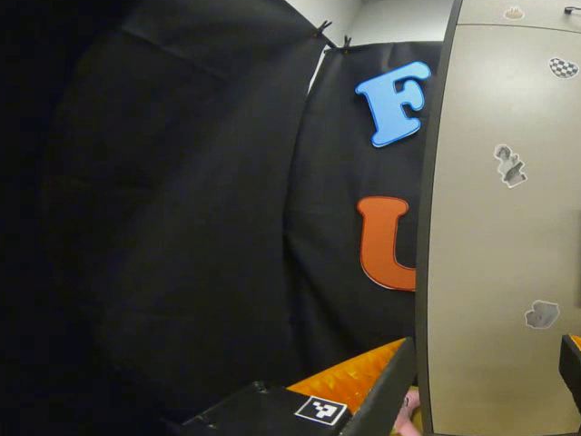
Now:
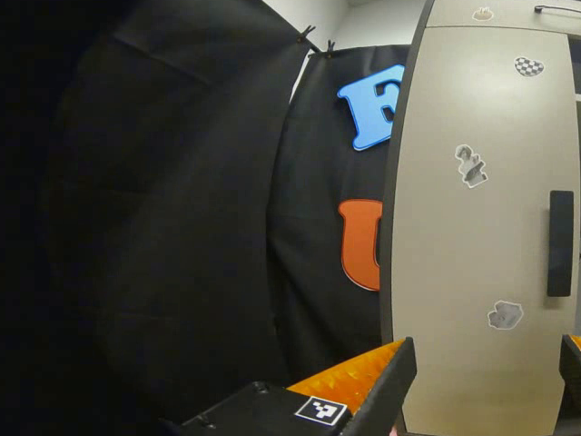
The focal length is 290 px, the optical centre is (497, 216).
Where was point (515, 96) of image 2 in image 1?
[550, 97]
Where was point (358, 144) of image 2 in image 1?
[377, 141]
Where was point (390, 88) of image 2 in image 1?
[410, 85]
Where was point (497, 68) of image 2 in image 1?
[532, 68]
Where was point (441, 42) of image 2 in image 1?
[474, 40]
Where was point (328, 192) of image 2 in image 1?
[346, 189]
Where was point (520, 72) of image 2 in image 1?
[555, 73]
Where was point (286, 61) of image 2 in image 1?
[302, 56]
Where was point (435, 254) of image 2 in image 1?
[472, 254]
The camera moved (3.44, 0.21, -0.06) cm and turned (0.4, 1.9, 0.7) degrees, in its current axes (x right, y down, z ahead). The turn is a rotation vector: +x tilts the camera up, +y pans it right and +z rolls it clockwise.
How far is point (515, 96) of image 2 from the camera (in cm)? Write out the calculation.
Match in image 1: (550, 97)
Lens distortion: too large to triangulate
Depth by eye ≈ 36.1 cm
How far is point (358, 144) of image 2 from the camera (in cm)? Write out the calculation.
Match in image 1: (377, 141)
Lens distortion: too large to triangulate
Depth by eye ≈ 78.2 cm
